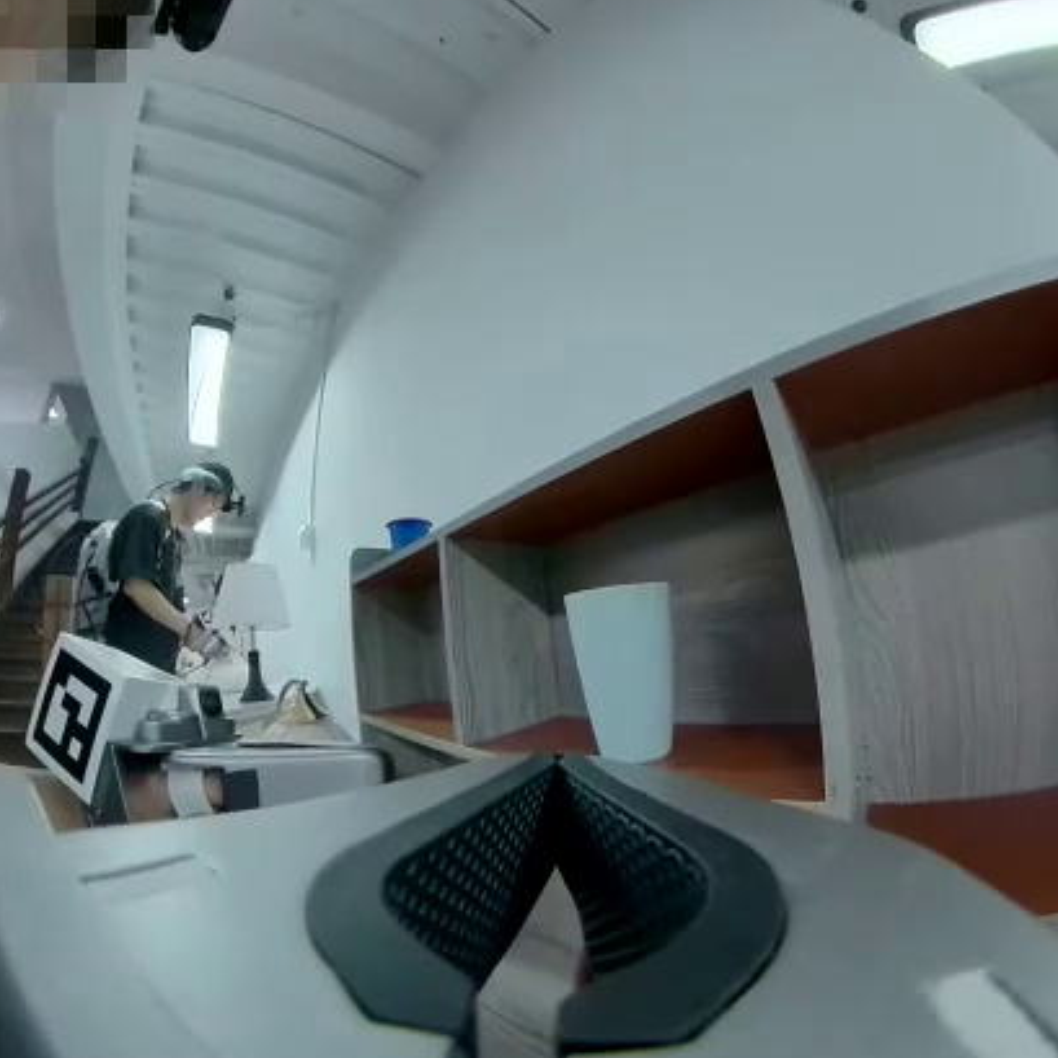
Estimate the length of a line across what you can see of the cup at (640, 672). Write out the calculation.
Physical size ≈ 6.5 cm
Endpoints: (581, 677), (673, 670)
Apparent size = √((673 - 581)² + (677 - 670)²) = 92 px
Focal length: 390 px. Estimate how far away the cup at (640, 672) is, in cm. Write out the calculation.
Depth = focal length × physical size / apparent size = 390 × 6.5 / 92 = 27.6 cm
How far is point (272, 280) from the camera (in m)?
1.34
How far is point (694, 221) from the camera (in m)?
0.34
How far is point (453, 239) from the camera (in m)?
0.73
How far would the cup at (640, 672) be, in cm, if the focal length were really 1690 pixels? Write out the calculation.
Depth = focal length × physical size / apparent size = 1690 × 6.5 / 92 = 119.4 cm
